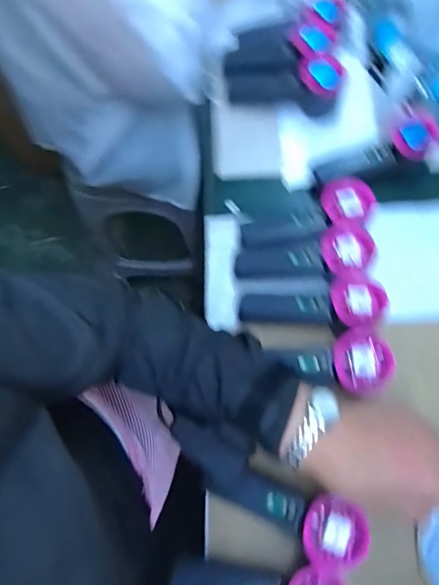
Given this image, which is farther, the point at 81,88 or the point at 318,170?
the point at 81,88

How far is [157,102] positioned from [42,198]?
99.9 cm

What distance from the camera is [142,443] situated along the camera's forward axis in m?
0.440

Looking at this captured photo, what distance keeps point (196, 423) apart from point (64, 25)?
49.6 centimetres

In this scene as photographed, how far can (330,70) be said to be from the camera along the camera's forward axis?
0.490 m

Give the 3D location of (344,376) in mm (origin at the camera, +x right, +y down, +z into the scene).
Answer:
(124, 84, 369)

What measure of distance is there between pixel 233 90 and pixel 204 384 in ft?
1.361

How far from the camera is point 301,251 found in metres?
0.436

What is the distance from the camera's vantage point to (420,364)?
0.417 meters

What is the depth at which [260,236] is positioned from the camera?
461 millimetres

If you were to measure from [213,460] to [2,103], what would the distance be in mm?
1227

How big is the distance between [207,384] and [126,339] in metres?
0.074

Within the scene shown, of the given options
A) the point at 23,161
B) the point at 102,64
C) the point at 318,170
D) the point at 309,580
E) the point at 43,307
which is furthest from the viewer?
the point at 23,161

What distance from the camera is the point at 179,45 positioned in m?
0.531

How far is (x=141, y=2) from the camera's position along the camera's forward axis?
48.9cm

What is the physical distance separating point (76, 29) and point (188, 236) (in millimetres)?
446

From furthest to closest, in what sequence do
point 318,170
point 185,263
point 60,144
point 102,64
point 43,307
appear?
1. point 185,263
2. point 60,144
3. point 102,64
4. point 318,170
5. point 43,307

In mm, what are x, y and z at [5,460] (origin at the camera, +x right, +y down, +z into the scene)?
(-99, 80, 199)

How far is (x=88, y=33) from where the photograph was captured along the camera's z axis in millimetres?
513

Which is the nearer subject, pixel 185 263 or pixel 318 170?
pixel 318 170

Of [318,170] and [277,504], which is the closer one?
[277,504]

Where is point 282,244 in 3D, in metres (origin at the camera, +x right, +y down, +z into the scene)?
(0.074, -0.054, 0.447)

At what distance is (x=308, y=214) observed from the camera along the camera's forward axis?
0.444 metres
